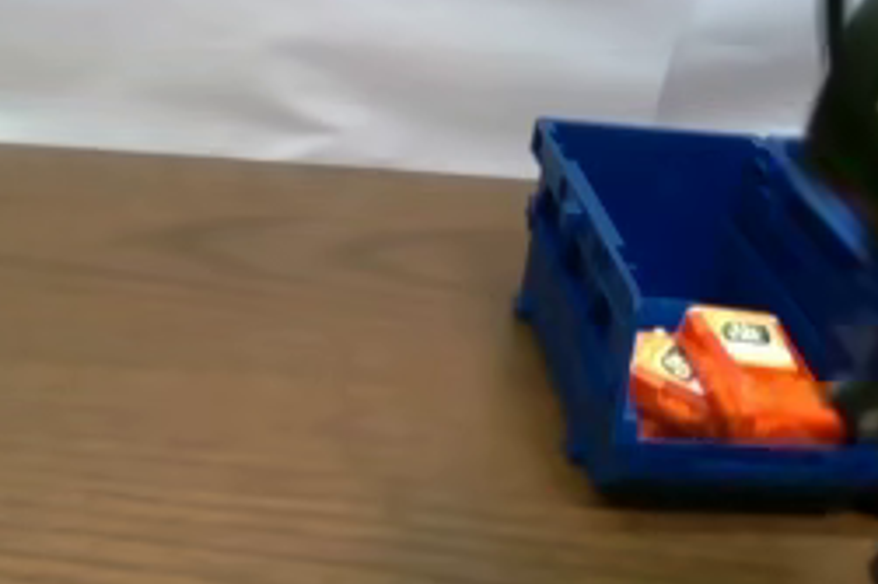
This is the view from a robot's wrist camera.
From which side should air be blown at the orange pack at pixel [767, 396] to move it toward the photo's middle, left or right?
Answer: right
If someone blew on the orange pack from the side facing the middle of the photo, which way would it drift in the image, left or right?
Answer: right
